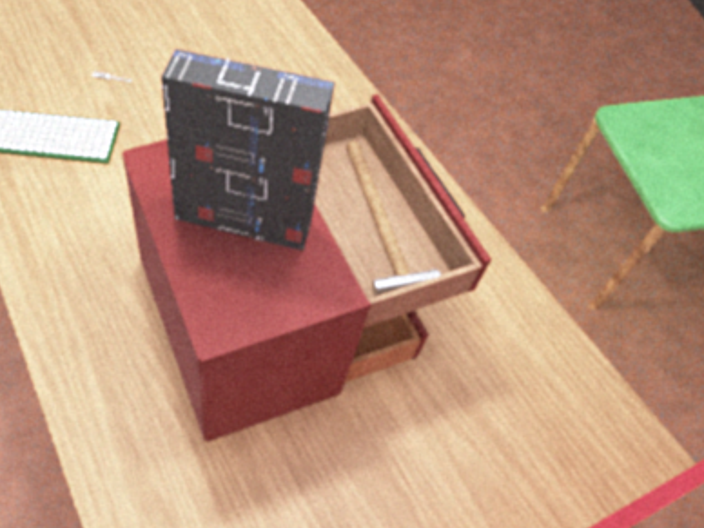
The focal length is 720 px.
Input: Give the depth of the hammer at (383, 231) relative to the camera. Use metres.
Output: 1.27 m
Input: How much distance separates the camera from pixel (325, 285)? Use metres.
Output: 1.10 m
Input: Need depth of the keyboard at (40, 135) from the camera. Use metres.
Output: 1.58 m
